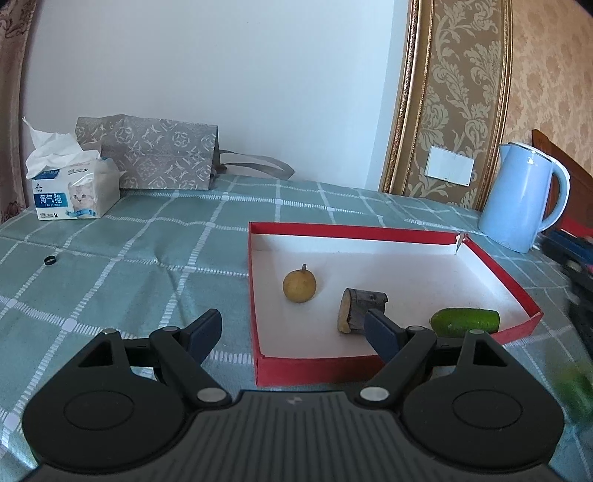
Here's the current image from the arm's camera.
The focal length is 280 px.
To grasp the round yellow fruit located at column 299, row 285, the gripper must open about 3 centimeters.
Between the tissue pack located at column 83, row 190 and the pale blue kettle located at column 515, row 204, the one that lies farther from the camera is the pale blue kettle.
The nearer to the camera, of the round yellow fruit located at column 299, row 285 and the red box located at column 423, row 273, is the round yellow fruit.
